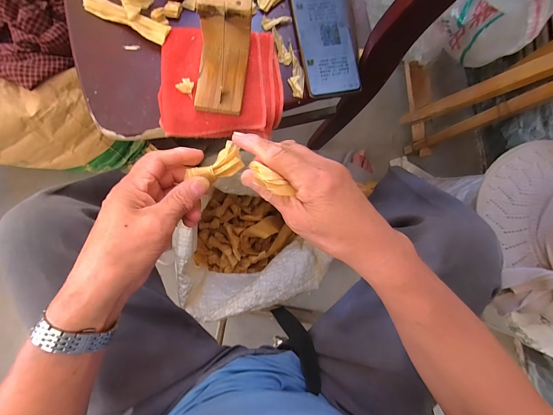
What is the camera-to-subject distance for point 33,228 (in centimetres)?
27.9

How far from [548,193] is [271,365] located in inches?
19.16

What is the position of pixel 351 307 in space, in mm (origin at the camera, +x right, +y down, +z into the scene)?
(109, 146, 407)

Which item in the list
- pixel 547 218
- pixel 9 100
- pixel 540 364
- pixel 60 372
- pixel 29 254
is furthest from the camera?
pixel 540 364

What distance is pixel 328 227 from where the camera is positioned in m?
0.221

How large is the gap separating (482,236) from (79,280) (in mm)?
425

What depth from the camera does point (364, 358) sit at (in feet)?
1.185

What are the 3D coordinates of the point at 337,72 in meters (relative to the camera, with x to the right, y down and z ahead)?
(0.085, -0.189, 0.378)

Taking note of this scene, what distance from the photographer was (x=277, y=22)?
37.6 cm

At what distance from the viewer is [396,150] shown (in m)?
0.850

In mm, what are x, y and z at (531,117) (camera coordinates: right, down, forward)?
(636, -229, 707)

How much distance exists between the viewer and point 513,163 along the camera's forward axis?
498mm

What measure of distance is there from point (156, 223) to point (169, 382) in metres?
0.258

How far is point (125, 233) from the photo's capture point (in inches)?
7.97

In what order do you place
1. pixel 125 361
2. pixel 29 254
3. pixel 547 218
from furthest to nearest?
pixel 547 218 → pixel 125 361 → pixel 29 254

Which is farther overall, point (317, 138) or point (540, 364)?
point (540, 364)

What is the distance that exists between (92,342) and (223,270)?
0.439 m

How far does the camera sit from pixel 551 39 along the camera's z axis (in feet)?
1.634

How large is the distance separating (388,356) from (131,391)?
12.41 inches

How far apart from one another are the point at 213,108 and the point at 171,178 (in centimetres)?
12.9

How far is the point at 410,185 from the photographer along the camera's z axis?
52.6 centimetres

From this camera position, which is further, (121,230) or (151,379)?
(151,379)
